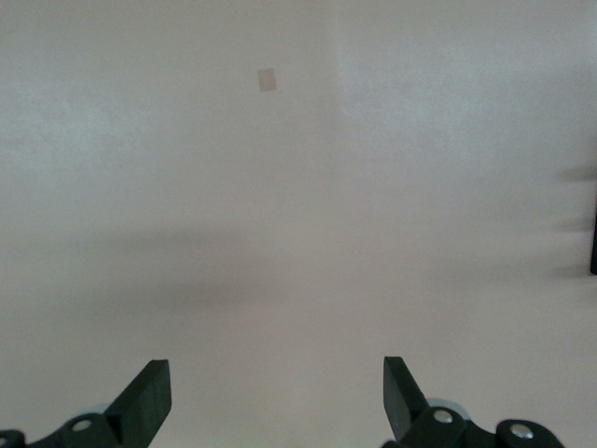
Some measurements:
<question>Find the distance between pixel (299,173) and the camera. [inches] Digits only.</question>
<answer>21.2</answer>
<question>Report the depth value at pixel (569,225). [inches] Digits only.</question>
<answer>21.6</answer>
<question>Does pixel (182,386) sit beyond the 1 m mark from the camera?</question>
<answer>No</answer>
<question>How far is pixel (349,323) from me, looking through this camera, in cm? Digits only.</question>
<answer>58.0</answer>
